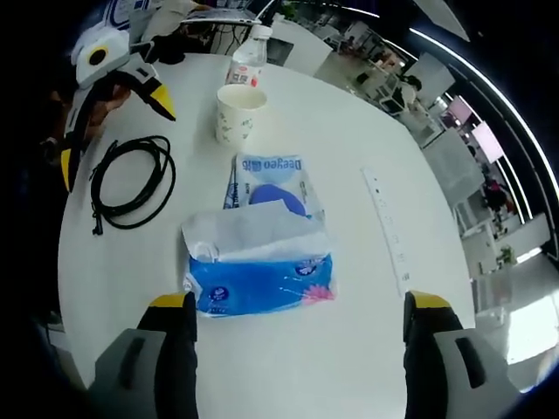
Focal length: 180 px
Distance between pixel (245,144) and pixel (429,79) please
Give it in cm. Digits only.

474.5

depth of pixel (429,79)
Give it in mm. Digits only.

2536

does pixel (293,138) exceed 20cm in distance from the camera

yes

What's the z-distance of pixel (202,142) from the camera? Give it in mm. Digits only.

247

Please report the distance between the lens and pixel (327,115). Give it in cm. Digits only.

44.8

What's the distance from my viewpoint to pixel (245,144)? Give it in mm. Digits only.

282

